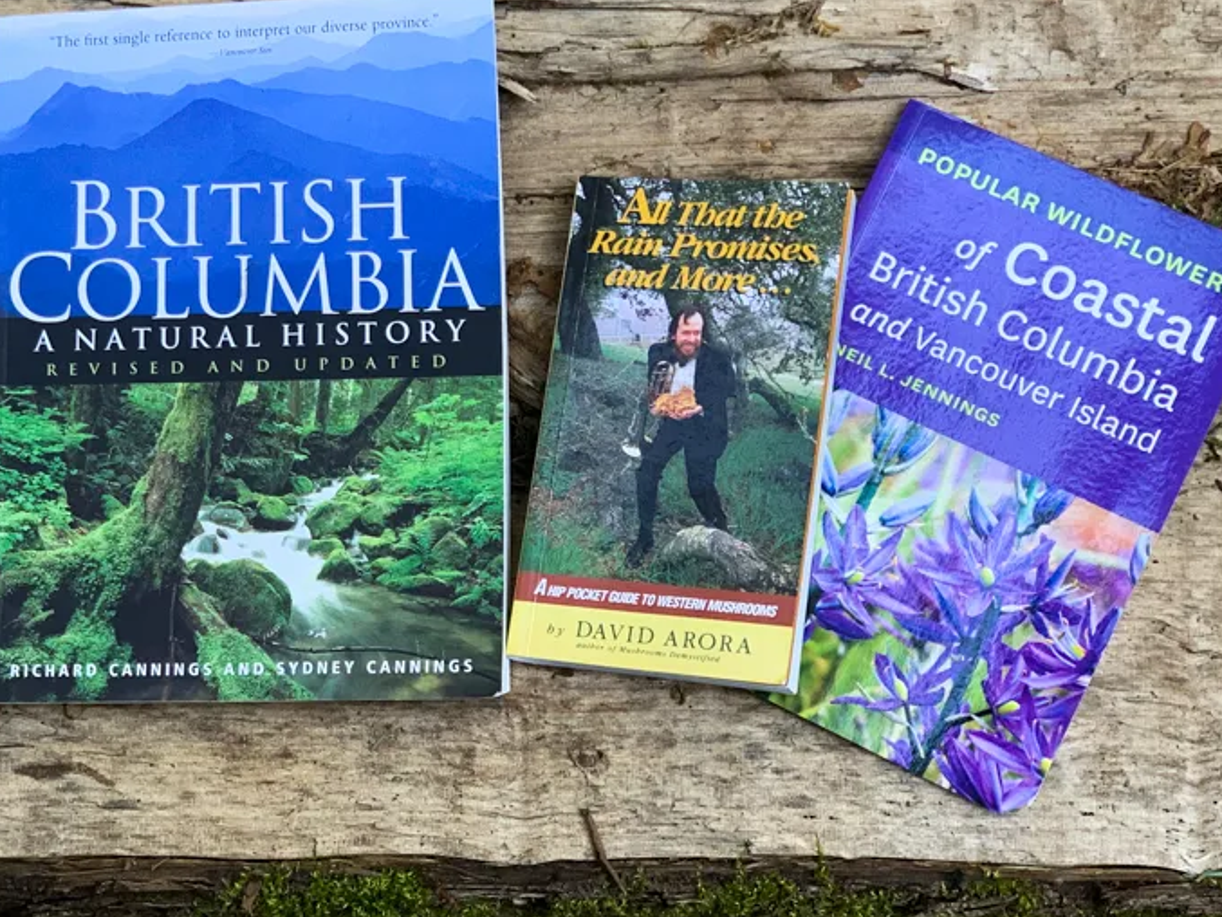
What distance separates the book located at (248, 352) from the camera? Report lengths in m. Around 0.644 metres.
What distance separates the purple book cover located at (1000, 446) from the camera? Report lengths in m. Around 0.629 metres.
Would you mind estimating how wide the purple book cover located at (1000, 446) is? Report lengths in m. Something like 0.133 metres.
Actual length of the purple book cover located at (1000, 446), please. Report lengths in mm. 234 millimetres.
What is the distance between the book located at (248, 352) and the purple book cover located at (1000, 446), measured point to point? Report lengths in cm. Close to 28.7 centimetres.
